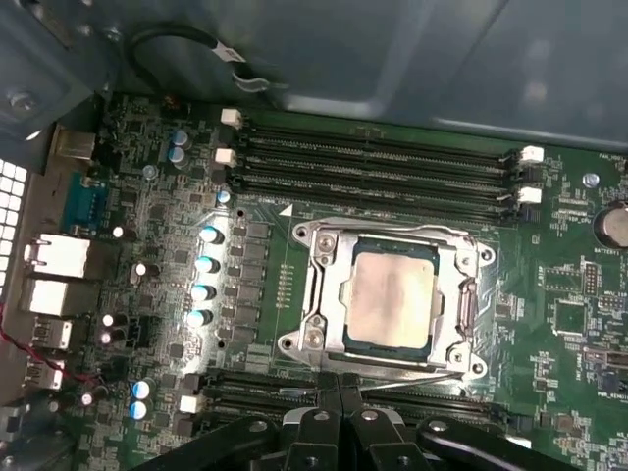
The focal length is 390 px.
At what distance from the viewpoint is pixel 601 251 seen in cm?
19.7

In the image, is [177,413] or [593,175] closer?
[177,413]

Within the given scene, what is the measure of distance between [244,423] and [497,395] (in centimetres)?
14.0

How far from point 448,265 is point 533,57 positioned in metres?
0.094

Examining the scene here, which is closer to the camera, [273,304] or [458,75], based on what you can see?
[458,75]

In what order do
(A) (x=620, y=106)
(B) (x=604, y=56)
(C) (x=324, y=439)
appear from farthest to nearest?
(A) (x=620, y=106), (B) (x=604, y=56), (C) (x=324, y=439)

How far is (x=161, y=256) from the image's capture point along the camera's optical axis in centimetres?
19.5

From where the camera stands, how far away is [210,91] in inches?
7.72

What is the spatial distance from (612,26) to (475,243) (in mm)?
100

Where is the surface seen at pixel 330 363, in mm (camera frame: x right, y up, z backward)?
(9, -60, -189)

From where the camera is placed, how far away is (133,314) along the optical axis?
192 mm

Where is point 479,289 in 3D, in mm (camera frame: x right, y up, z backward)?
(84, -25, -194)

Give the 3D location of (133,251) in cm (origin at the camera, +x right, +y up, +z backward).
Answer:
(-8.9, -0.6, -19.5)

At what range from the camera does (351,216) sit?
0.198 metres

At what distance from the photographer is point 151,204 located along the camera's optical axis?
0.199 metres

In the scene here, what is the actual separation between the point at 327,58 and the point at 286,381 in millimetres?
147

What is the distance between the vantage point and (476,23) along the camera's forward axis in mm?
127

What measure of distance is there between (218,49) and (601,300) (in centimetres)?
21.8

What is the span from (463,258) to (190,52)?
0.513 ft

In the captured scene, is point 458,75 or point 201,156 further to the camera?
point 201,156

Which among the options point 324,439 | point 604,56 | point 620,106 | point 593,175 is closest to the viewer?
point 324,439

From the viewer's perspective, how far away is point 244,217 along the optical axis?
7.79 inches

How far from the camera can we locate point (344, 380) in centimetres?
14.8
